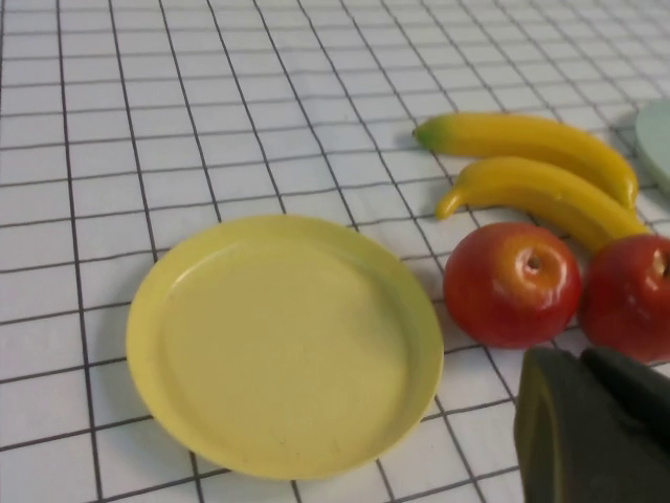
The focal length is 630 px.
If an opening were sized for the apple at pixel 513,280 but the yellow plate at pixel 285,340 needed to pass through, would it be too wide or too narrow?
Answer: Too narrow
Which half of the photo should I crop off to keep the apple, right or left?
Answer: Left
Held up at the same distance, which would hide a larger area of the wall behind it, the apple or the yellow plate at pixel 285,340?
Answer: The yellow plate
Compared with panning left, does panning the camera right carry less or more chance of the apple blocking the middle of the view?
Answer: More
